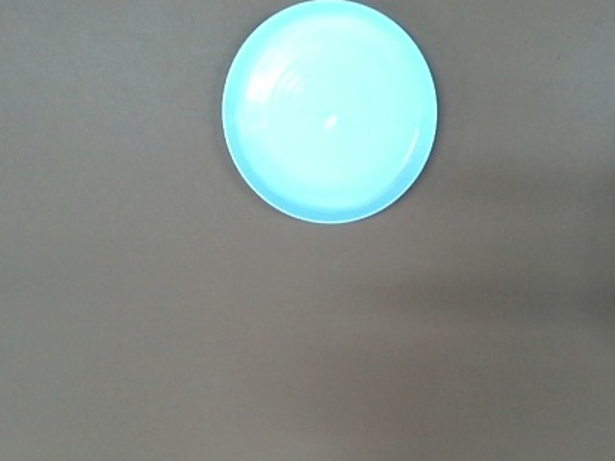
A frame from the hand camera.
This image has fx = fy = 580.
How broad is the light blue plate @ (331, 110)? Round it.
About 7in
